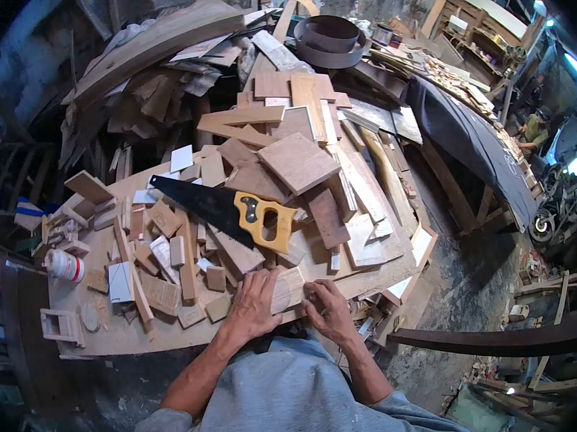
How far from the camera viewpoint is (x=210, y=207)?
18.68 inches

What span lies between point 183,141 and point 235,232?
757mm

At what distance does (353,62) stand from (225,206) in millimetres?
1051

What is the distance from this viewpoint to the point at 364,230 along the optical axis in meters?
0.52

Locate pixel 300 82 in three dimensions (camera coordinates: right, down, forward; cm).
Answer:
(4.1, -47.6, 68.5)

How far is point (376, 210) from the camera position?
1.768 ft

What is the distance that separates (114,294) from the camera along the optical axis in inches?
14.88

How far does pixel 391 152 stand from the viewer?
5.581 ft

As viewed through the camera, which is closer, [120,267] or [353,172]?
[120,267]

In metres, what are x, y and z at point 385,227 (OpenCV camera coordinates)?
(0.241, 0.028, 0.515)

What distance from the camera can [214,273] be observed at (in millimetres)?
443

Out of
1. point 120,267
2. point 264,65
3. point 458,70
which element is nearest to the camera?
point 120,267

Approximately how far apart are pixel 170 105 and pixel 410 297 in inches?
67.35

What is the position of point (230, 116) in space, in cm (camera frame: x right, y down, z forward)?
(-18.6, -32.3, 64.6)

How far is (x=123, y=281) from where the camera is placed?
15.27 inches

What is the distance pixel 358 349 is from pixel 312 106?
0.69 m

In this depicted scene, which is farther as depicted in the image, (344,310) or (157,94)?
(157,94)

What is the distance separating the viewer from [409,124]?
1.06m

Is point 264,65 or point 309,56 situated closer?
point 264,65

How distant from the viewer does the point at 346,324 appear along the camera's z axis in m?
0.38

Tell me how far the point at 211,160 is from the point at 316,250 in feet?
1.17

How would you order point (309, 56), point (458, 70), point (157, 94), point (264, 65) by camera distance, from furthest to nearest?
1. point (458, 70)
2. point (309, 56)
3. point (264, 65)
4. point (157, 94)

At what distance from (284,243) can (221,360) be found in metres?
0.25
